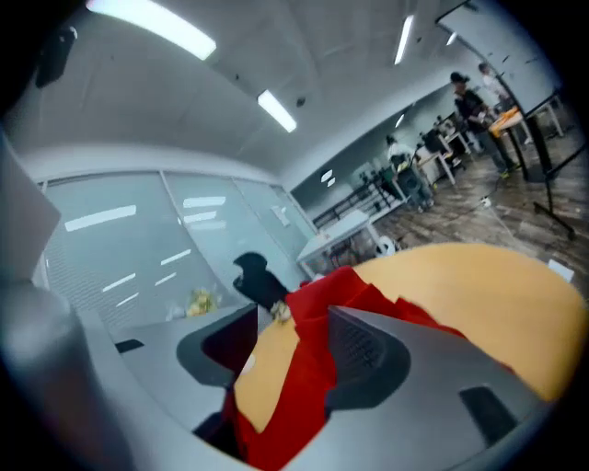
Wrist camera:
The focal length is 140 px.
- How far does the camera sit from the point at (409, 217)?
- 218.5 cm.
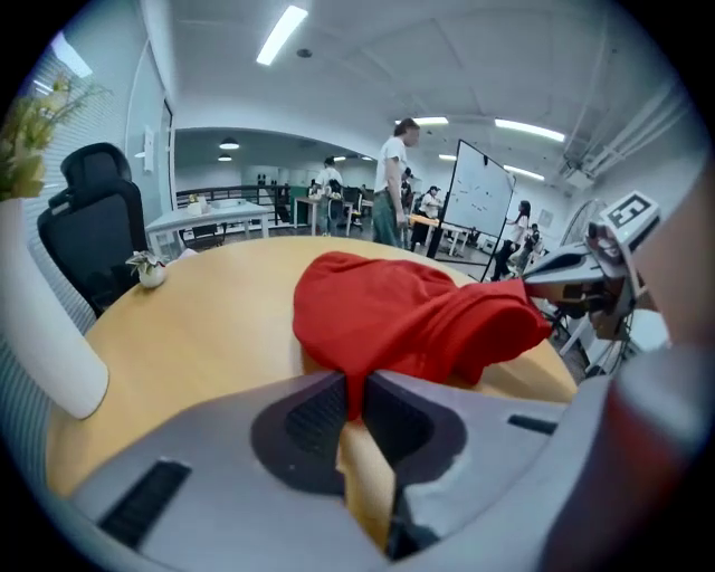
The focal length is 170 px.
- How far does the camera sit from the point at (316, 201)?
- 293.1 cm.
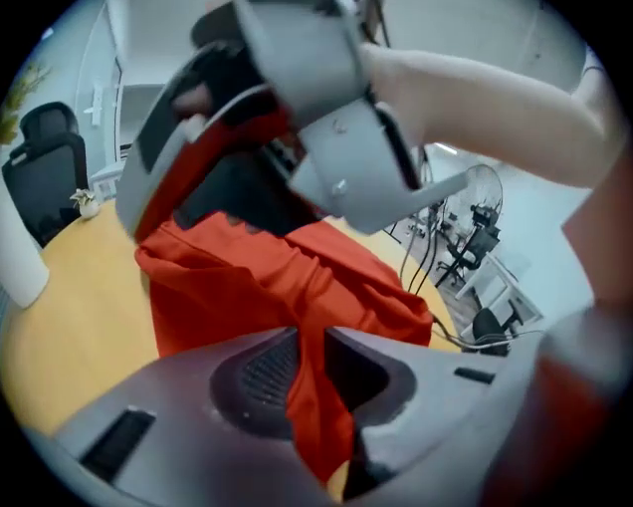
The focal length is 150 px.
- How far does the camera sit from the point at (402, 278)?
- 28.5 cm.
